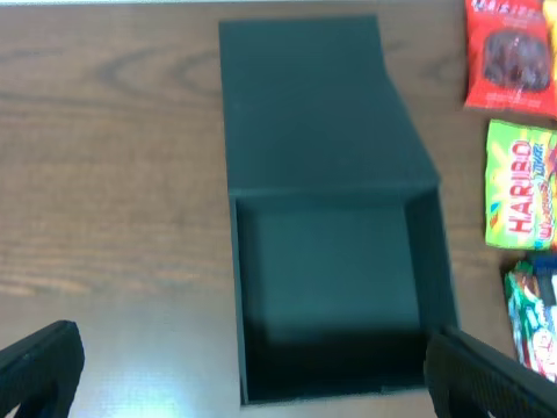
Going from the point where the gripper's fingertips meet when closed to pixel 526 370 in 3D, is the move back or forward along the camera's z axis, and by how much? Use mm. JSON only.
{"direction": "back", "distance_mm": 23}

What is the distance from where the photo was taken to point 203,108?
0.439 meters

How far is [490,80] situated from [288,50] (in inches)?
9.35

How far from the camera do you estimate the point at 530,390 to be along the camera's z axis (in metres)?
0.065

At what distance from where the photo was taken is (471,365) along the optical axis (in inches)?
3.12

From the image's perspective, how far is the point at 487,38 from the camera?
1.532 feet

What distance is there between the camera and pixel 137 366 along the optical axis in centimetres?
37.9

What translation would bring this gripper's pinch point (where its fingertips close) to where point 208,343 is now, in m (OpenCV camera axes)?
(-0.066, 0.107, 0.296)

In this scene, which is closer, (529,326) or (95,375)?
(95,375)

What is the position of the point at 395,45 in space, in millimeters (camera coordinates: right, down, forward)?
(145, -204, 481)

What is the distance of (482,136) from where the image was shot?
0.468 meters

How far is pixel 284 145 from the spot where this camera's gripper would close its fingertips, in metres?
0.304

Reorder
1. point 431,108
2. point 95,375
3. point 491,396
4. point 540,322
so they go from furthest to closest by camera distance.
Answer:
point 431,108 → point 540,322 → point 95,375 → point 491,396

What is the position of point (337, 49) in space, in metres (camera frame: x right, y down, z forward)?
(0.071, -0.197, 0.471)

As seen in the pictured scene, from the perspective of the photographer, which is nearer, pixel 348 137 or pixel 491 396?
pixel 491 396

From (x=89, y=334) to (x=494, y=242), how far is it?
0.454m

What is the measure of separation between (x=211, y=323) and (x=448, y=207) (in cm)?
29.7

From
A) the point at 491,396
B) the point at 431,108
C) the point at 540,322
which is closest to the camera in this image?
the point at 491,396

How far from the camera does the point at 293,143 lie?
0.385m

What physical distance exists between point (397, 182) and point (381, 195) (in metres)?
0.029

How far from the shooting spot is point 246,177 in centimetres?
35.2

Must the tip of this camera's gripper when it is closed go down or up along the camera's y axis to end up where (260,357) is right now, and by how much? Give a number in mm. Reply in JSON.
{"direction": "down", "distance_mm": 121}

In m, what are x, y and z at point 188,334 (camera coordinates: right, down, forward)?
(-0.095, 0.133, 0.390)

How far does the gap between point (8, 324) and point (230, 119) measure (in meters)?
0.319

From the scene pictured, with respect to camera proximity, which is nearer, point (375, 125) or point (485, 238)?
point (375, 125)

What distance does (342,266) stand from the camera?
0.420 m

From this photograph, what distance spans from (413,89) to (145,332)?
0.419 m
